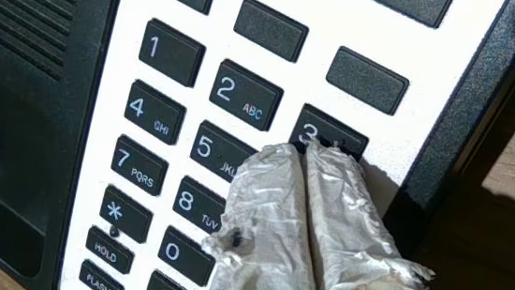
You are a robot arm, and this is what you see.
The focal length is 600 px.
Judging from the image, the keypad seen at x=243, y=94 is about 15 millimetres long.
